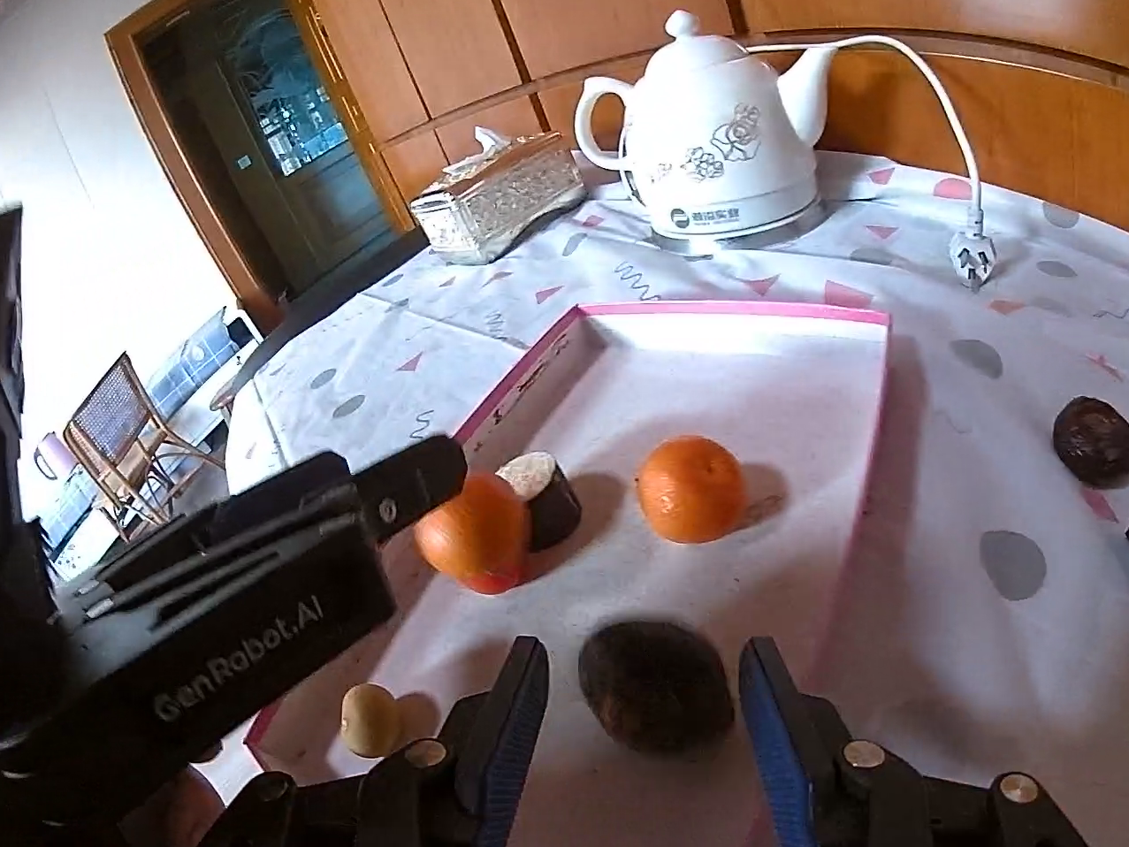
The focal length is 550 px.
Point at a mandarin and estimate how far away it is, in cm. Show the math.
Pixel: (690, 489)
Endpoints: (673, 437), (711, 541)
Span in the image = √((711 − 673)² + (541 − 437)²) = 111 px
Actual span ≈ 4.0 cm
Depth = focal length × actual span / span in the image = 550 × 4.0 / 111 = 19.8 cm
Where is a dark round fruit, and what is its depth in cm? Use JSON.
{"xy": [1097, 431], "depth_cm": 16.7}
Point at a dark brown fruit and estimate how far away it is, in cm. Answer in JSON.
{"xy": [654, 688], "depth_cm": 14.8}
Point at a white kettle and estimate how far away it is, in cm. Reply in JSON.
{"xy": [717, 142], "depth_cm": 31.8}
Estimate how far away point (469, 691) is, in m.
0.192
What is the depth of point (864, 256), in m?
0.319
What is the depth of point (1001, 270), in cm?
28.9
